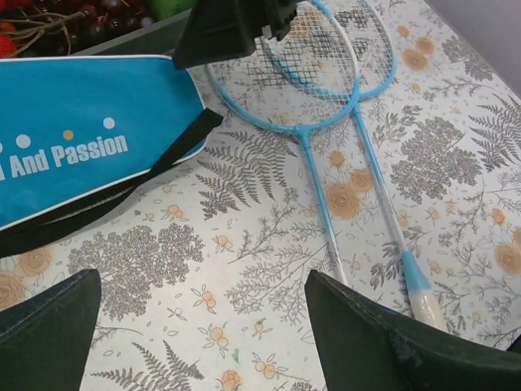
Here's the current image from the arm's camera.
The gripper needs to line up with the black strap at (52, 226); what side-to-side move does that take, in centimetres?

Left 14.5 centimetres.

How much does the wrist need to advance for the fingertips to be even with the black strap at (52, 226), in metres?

0.156 metres.

